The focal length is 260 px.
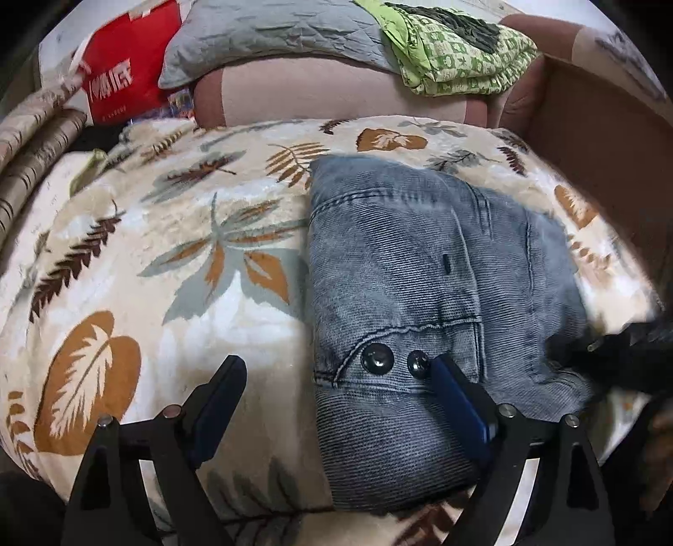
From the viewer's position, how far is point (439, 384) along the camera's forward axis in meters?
0.10

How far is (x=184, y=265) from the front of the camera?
0.18 metres

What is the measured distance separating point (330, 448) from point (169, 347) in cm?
11.8

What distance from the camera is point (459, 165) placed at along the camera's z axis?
317mm

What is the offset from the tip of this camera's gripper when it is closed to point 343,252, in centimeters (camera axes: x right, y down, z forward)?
(0.5, -5.4, 0.8)

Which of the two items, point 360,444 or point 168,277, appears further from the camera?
point 168,277

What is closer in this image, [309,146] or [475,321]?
[475,321]

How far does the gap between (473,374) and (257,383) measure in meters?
0.12

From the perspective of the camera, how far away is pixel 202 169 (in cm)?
30.2

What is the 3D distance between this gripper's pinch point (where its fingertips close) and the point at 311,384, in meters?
0.02

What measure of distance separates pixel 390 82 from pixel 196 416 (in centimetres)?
68.1

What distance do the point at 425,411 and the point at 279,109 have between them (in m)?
0.64

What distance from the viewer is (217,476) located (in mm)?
96

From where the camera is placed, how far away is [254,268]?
186 mm

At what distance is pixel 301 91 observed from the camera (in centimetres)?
46.6

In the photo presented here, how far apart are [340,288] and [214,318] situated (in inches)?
3.52

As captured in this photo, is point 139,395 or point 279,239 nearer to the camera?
point 139,395

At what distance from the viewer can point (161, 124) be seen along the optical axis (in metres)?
0.43

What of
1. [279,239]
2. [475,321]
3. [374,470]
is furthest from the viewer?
[279,239]

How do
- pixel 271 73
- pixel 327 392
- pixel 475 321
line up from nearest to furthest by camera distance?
pixel 327 392
pixel 475 321
pixel 271 73

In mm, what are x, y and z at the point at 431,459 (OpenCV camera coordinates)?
(38, 68, 81)

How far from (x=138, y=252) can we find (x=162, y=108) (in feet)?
1.80

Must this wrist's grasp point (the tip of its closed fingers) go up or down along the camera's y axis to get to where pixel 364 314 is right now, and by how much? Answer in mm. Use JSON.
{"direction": "up", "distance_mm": 23}

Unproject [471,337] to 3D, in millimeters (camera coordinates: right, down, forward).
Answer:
(73, 26, 122)

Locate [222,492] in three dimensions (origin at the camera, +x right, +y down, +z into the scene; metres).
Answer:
(-0.057, 0.104, 0.092)

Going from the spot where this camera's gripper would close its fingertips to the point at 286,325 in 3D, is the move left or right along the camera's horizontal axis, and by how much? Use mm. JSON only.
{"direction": "left", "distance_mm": 30}

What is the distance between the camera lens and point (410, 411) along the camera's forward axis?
9.7 centimetres
